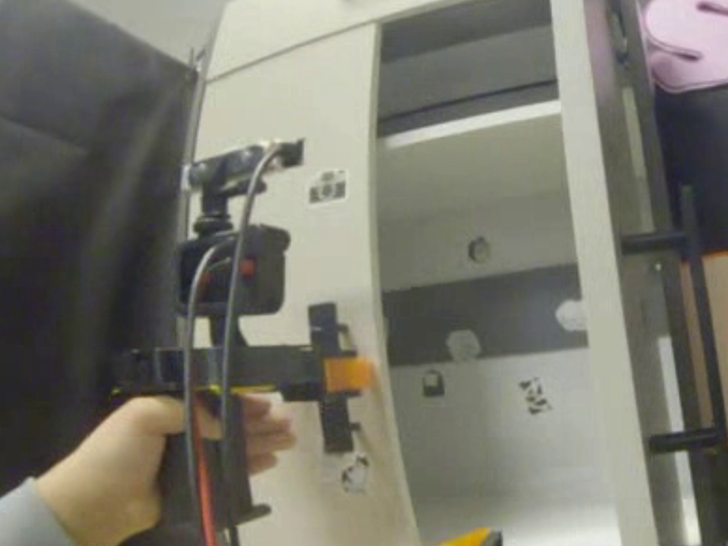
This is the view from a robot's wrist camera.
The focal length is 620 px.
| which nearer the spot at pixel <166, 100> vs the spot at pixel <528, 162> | spot at pixel <528, 162> |
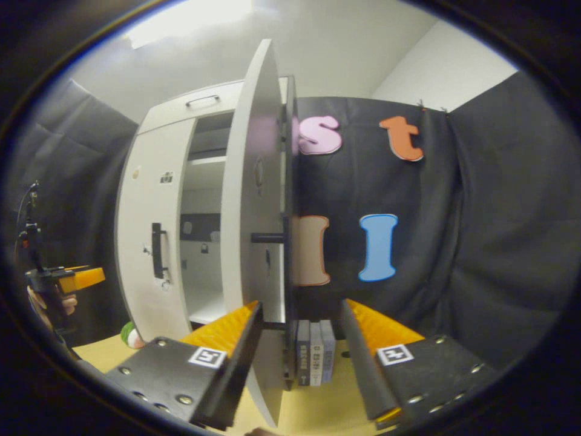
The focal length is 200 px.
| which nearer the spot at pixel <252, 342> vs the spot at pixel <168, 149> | spot at pixel <252, 342> |
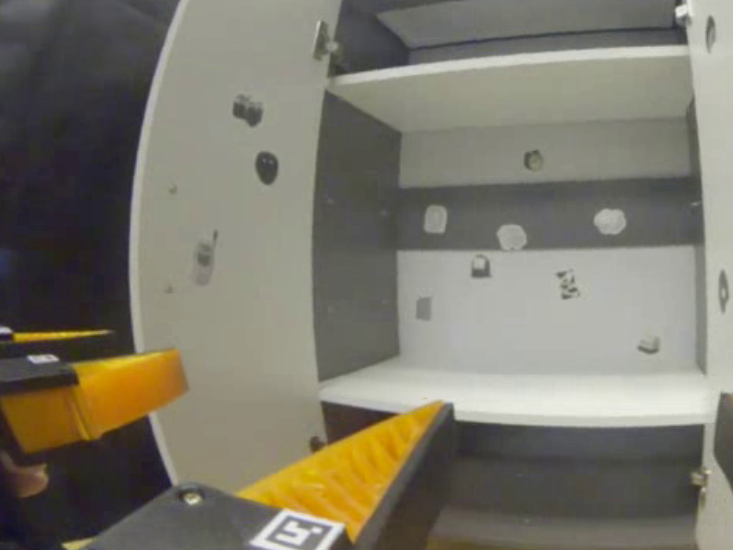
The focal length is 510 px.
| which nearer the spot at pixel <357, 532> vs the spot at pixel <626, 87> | spot at pixel <357, 532> |
